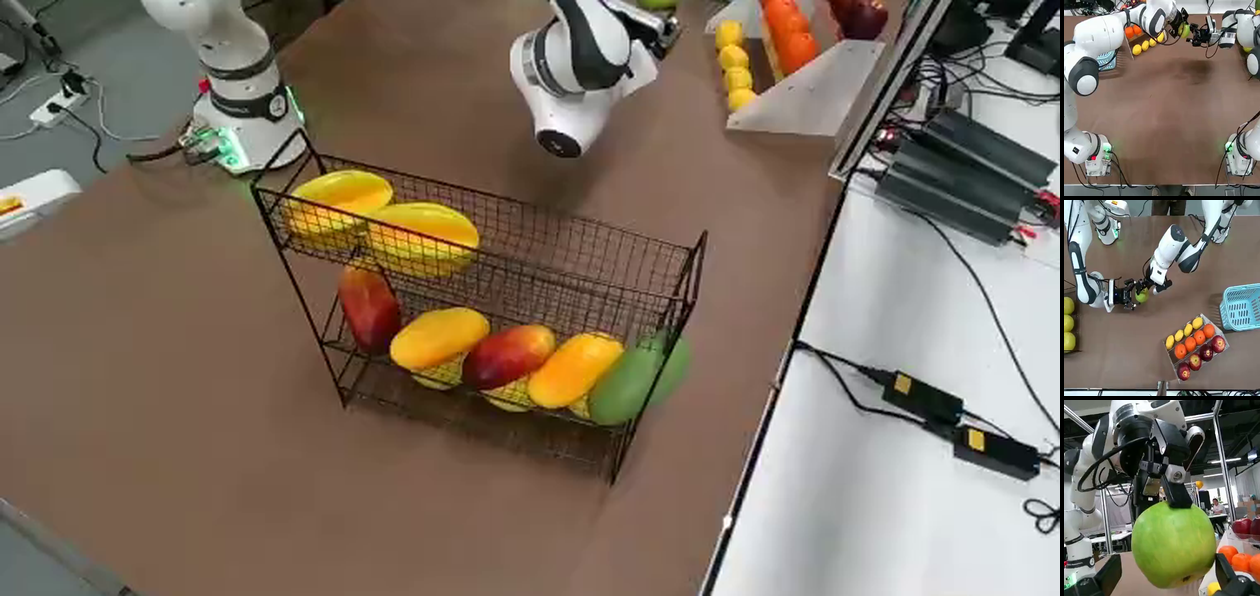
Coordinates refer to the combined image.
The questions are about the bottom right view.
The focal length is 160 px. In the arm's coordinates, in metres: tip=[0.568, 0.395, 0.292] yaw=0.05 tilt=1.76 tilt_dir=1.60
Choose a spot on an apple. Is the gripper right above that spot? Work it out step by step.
Apple: pixel (1174, 544)
Where the gripper would land: (1169, 554)
Offset right in the image ≈ 0.007 m
Offset up in the image ≈ -0.037 m (as if seen from straight overhead; perspective puts the point's pixel above the landing spot)
Image right, in the arm's axes = (cos(yaw), sin(yaw)) = (cos(0.05), sin(0.05)) = (0.999, 0.050)
Image up, in the arm's axes = (-sin(yaw), cos(yaw)) = (-0.050, 0.999)
Move = offset right · image right + offset up · image up = 0.007 · (0.999, 0.050) + (-0.037) · (-0.050, 0.999) = (0.009, -0.037) m
Goal = tip + move = (0.568, 0.395) + (0.009, -0.037) = (0.577, 0.358) m
Distance to move = √(0.009² + (-0.037)²) = 0.038 m
Lined up (within 0.02 m)? 0.038 ≥ 0.02, so no
